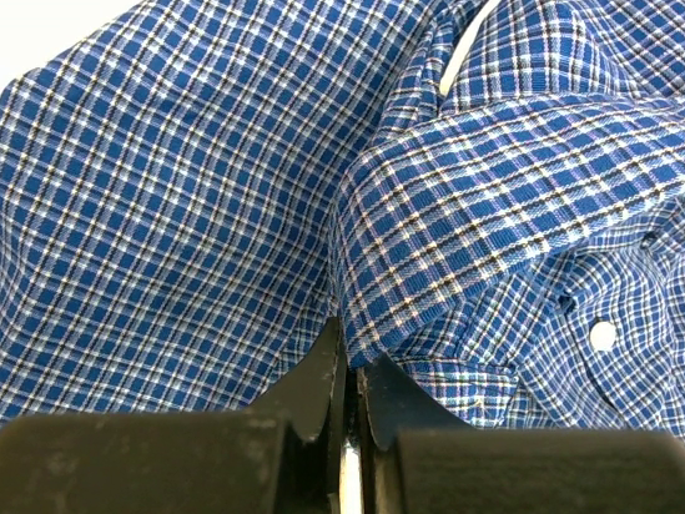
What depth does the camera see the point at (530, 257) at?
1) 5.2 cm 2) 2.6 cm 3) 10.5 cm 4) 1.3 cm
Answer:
3
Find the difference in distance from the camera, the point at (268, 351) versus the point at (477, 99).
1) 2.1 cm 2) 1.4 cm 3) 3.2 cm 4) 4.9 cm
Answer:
4
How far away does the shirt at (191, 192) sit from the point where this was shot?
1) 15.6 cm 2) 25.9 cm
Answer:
1
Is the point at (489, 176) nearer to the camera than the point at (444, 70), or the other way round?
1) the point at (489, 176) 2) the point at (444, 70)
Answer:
1
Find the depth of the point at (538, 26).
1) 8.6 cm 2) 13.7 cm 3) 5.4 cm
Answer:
2
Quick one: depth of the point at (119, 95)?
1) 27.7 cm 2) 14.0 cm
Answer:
2
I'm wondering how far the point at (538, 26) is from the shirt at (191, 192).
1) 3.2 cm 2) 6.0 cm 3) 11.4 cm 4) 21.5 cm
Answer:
3
